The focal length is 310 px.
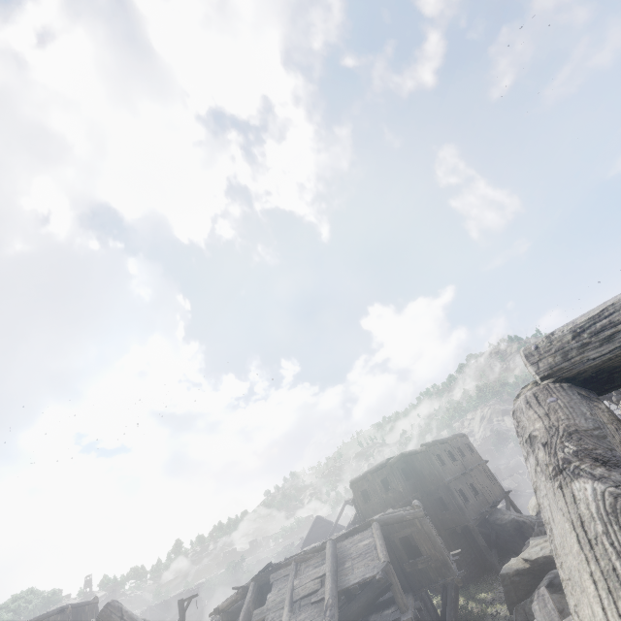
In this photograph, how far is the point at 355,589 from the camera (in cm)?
1263

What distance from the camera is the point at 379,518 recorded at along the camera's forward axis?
15.7m

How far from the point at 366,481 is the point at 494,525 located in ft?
30.7

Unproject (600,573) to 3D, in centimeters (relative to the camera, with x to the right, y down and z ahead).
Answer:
(90, 82, 96)

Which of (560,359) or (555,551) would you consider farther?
(560,359)

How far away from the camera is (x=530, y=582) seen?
14.4 metres

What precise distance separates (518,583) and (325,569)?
29.9 ft

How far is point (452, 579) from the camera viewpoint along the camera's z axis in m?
13.8

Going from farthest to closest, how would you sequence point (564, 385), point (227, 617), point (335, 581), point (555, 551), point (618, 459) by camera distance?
point (227, 617) > point (335, 581) > point (564, 385) > point (618, 459) > point (555, 551)

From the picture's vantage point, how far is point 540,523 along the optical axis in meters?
19.1

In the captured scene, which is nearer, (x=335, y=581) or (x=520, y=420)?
(x=520, y=420)

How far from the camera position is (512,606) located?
573 inches

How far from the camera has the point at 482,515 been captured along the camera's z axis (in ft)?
76.6

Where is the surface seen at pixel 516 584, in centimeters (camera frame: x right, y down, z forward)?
(969, 1288, 1459)

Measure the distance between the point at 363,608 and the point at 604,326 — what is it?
16.0m

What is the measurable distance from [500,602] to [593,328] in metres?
23.5

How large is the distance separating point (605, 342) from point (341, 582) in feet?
52.8

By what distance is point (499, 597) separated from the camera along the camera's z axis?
1753 cm

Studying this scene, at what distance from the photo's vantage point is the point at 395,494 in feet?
78.1

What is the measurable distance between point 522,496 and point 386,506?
5003cm

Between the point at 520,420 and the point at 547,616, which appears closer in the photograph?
the point at 520,420

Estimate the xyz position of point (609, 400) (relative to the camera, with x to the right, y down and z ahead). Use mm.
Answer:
(19251, 5772, 19969)

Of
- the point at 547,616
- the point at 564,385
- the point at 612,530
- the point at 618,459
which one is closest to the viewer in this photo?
the point at 612,530
